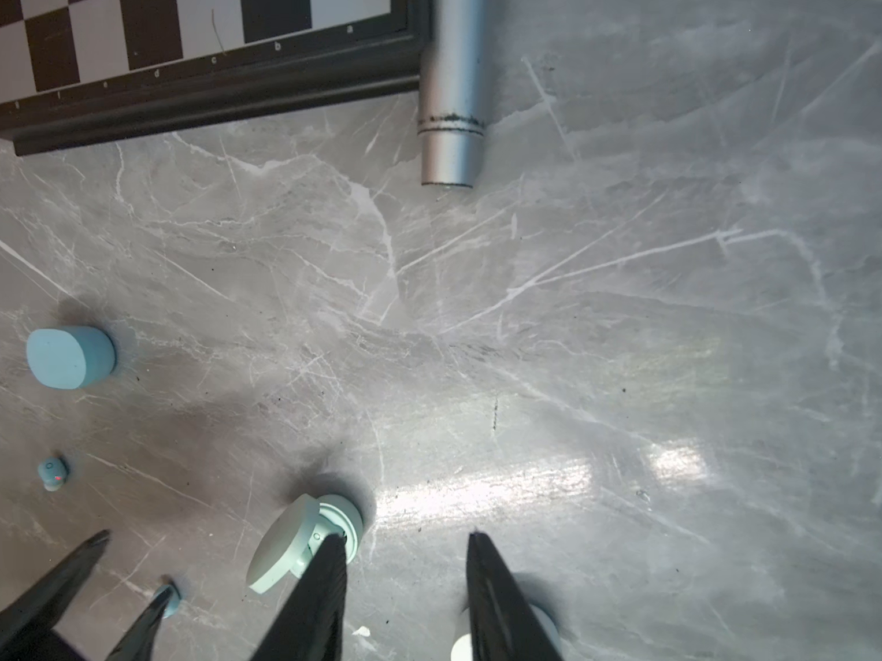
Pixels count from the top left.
**Question:** To drag the light blue case at (x=69, y=355) toward the middle of the image, which side of it do you hold, left or right?
1. right 2. left
**Answer:** 1.

**Question:** Which half of the photo should I crop off to keep the light blue case at (x=69, y=355), right or left?
1. left 2. right
**Answer:** 2.

**Question:** If this photo were printed and then turned round through a full circle, which side would the lid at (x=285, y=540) be on, right or left?
1. left 2. right
**Answer:** 1.

**Question:** To slip past the lid without contact, should the gripper travel along the right or left part of the frame?
1. right 2. left
**Answer:** 1.

